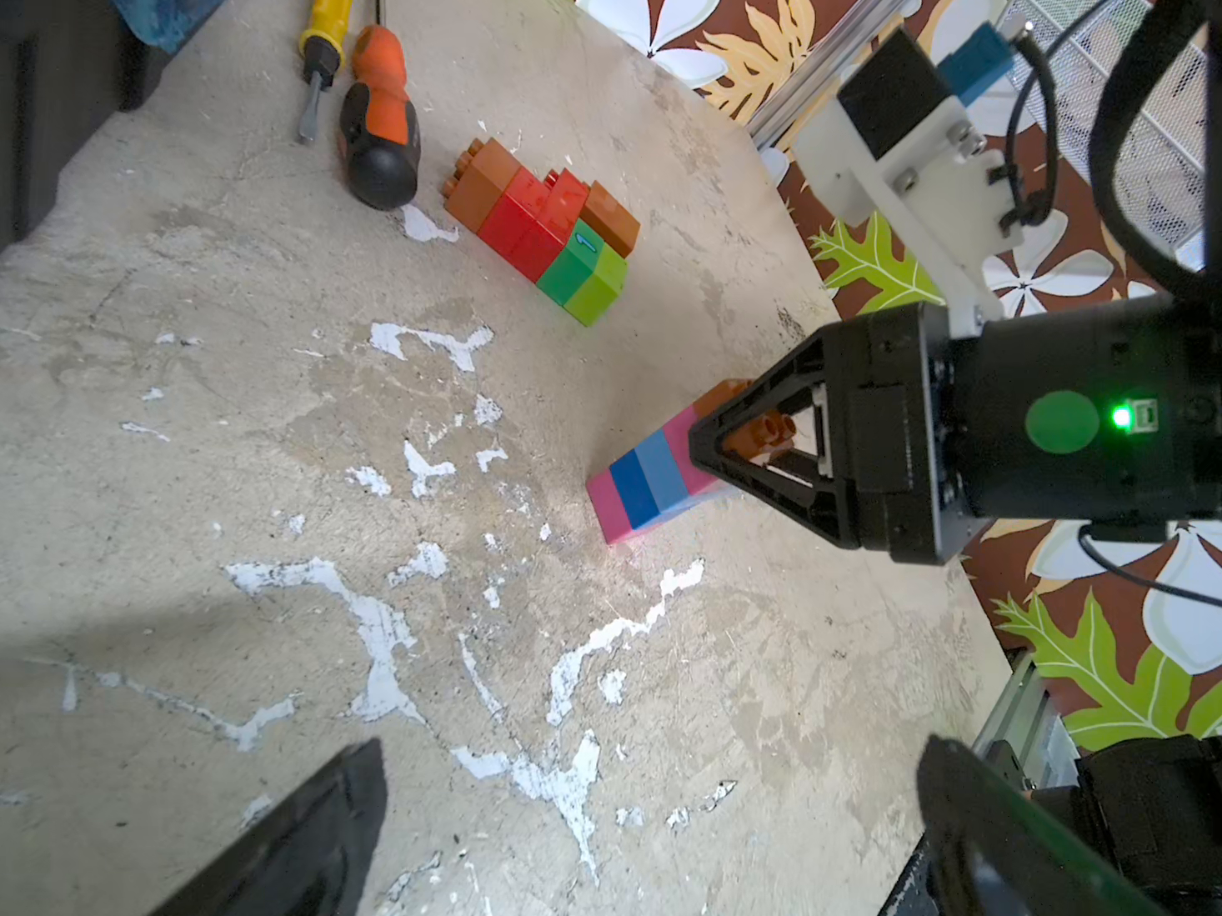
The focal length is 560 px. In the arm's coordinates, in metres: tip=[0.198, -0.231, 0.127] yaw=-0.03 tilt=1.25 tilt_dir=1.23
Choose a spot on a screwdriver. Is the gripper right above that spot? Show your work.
Screwdriver: pixel (323, 34)
Spot straight below the gripper: (387, 839)
Gap right in the picture ≈ -0.125 m
Gap up in the picture ≈ 0.291 m
Picture right, in the arm's axes = (cos(yaw), sin(yaw)) = (cos(-0.03), sin(-0.03)) = (1.000, -0.030)
Picture up, in the arm's axes = (-sin(yaw), cos(yaw)) = (0.030, 1.000)
Move = gap right * picture right + gap up * picture up = -0.125 * (1.000, -0.030) + 0.291 * (0.030, 1.000) = (-0.116, 0.295) m
Target = tip + move = (0.198, -0.231) + (-0.116, 0.295) = (0.082, 0.064) m
Length of the move = sqrt((-0.116)^2 + 0.295^2) = 0.317 m
Lined up (within 0.02 m)? 0.317 >= 0.02, so no
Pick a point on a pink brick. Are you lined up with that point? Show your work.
Pink brick: pixel (601, 485)
Spot straight below the gripper: (387, 839)
Gap right in the picture ≈ 0.058 m
Gap up in the picture ≈ 0.140 m
Picture right, in the arm's axes = (cos(yaw), sin(yaw)) = (cos(-0.03), sin(-0.03)) = (1.000, -0.030)
Picture up, in the arm's axes = (-sin(yaw), cos(yaw)) = (0.030, 1.000)
Move = gap right * picture right + gap up * picture up = 0.058 * (1.000, -0.030) + 0.140 * (0.030, 1.000) = (0.062, 0.138) m
Target = tip + move = (0.198, -0.231) + (0.062, 0.138) = (0.260, -0.093) m
Length of the move = sqrt(0.062^2 + 0.138^2) = 0.151 m
Lined up (within 0.02 m)? 0.151 >= 0.02, so no
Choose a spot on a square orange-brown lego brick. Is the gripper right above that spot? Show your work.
Square orange-brown lego brick: pixel (607, 214)
Spot straight below the gripper: (387, 839)
Gap right in the picture ≈ 0.030 m
Gap up in the picture ≈ 0.303 m
Picture right, in the arm's axes = (cos(yaw), sin(yaw)) = (cos(-0.03), sin(-0.03)) = (1.000, -0.030)
Picture up, in the arm's axes = (-sin(yaw), cos(yaw)) = (0.030, 1.000)
Move = gap right * picture right + gap up * picture up = 0.030 * (1.000, -0.030) + 0.303 * (0.030, 1.000) = (0.039, 0.302) m
Target = tip + move = (0.198, -0.231) + (0.039, 0.302) = (0.237, 0.071) m
Length of the move = sqrt(0.039^2 + 0.302^2) = 0.305 m
Lined up (within 0.02 m)? 0.305 >= 0.02, so no
